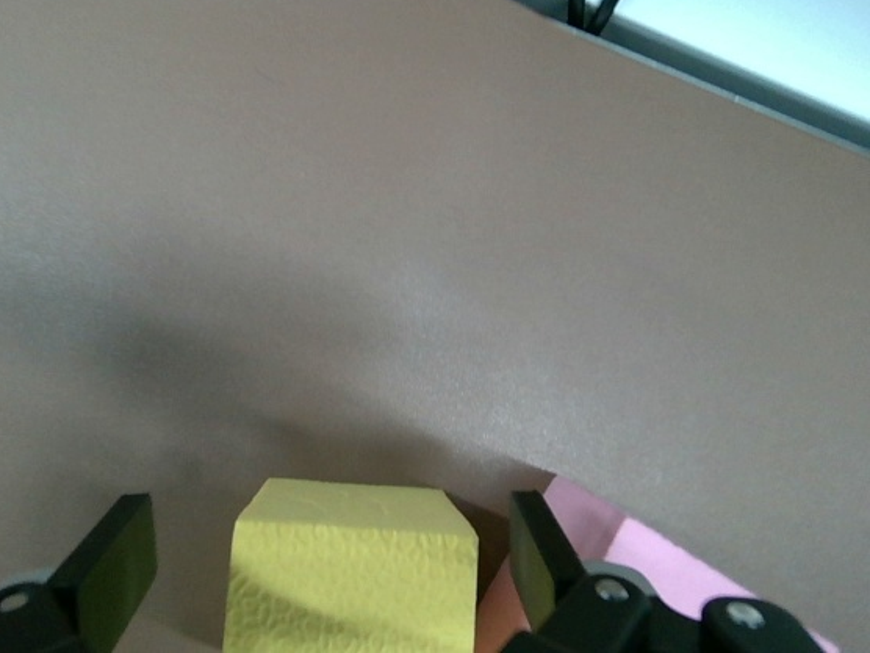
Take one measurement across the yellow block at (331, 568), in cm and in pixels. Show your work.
Real size ≈ 5.8 cm
Opposite edges: (230, 564), (476, 574)
Size in pixels = √((476 - 230)² + (574 - 564)²) = 246 px
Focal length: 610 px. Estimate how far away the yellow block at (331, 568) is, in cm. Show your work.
Depth = focal length × real size / size in pixels = 610 × 5.8 / 246 = 14.4 cm
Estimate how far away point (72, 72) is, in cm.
22.7
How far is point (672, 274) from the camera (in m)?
0.218
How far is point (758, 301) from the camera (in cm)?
21.6
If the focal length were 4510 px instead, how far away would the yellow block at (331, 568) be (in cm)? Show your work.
Depth = focal length × real size / size in pixels = 4510 × 5.8 / 246 = 106.3 cm
